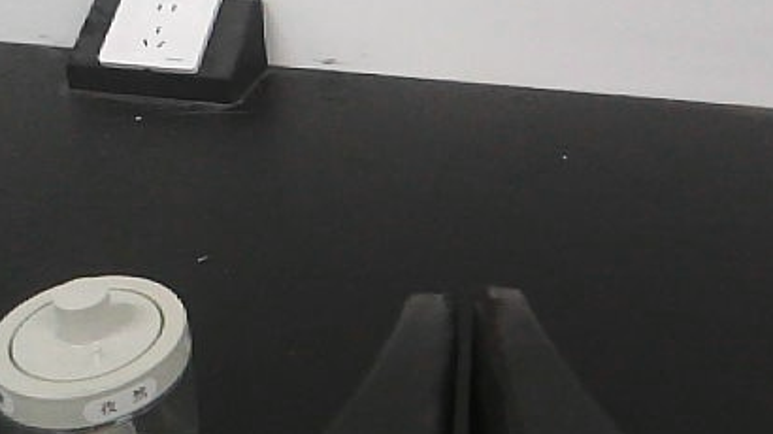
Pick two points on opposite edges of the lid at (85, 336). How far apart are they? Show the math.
Physical size: about 6.1 cm
Opposite edges: (75, 279), (100, 422)
Size in pixels = sqrt((100 - 75)^2 + (422 - 279)^2) = 145 px
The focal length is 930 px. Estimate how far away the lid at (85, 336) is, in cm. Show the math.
Distance = focal length * physical size / size in pixels = 930 * 6.1 / 145 = 39.1 cm
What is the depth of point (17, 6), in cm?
87.9
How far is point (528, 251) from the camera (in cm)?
61.4
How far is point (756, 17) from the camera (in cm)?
79.6
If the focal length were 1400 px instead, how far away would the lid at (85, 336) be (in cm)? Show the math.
Distance = focal length * physical size / size in pixels = 1400 * 6.1 / 145 = 58.9 cm
